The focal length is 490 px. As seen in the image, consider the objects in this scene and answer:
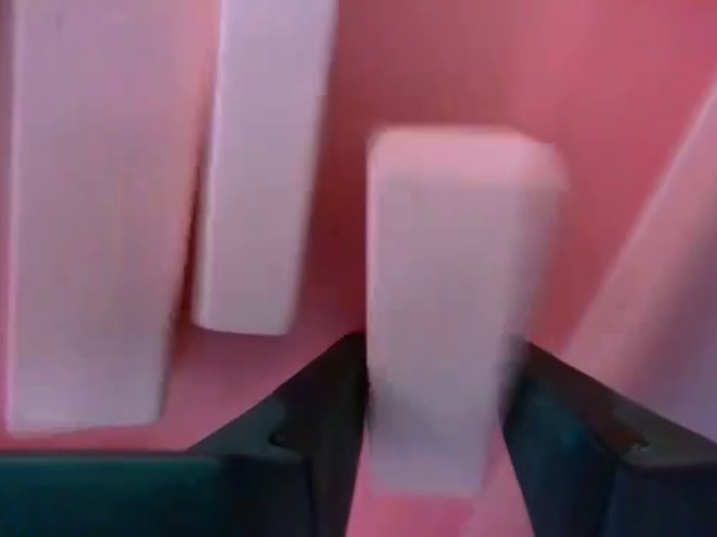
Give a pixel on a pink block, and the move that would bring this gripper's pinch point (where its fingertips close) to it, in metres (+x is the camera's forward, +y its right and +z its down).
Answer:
[454,299], offset (-0.026, -0.001, -0.015)

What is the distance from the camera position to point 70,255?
0.256 ft

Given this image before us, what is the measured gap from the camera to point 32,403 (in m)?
0.08

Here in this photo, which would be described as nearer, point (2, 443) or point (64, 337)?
point (64, 337)

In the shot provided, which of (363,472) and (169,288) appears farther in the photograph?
(363,472)

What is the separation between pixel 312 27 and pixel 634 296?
9.0 centimetres

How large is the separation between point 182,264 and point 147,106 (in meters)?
0.03

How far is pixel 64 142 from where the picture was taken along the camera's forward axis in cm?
7.3

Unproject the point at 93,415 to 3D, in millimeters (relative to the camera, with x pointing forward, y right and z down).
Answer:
(87, -46, 26)

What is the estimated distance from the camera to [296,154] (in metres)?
0.08

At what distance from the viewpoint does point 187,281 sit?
0.09 metres

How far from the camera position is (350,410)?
8.1cm

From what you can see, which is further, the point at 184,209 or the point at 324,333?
the point at 324,333

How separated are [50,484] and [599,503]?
0.06m

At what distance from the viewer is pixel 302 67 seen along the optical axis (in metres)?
0.07

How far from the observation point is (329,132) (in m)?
0.09

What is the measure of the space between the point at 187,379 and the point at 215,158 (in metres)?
0.05

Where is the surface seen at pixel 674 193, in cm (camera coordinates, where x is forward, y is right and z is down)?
(10.0, 6.9, -1.6)
